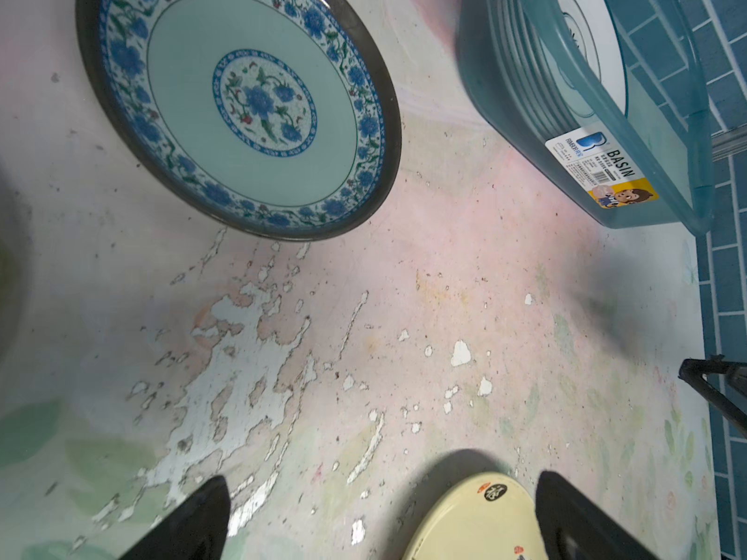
(1) For the pale yellow plate at (479, 523), the stationary target, which direction must the teal floral plate at (245, 92) be moved horizontally in the image?
[a] left [b] right
Solution: [b] right
(2) Moving forward 0.089 meters, would the gripper's fingertips stop short of the teal floral plate at (245, 92)?
[a] No [b] Yes
Solution: [b] Yes
(3) In the image, does the pale yellow plate at (479, 523) appear up or down from the teal floral plate at (245, 92)?
[a] up [b] down
Solution: [b] down
(4) Is it true that advancing the gripper 0.03 meters would make its fingertips overshoot the pale yellow plate at (479, 523)?
[a] No [b] Yes
Solution: [a] No
